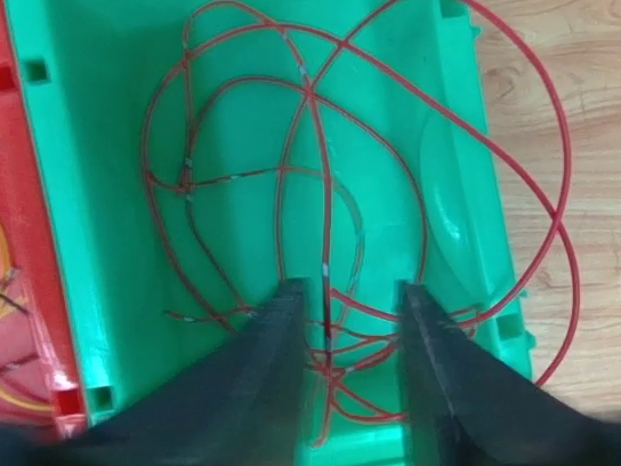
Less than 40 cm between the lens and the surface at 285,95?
yes
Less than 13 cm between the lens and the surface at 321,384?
no
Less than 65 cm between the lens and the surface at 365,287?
yes
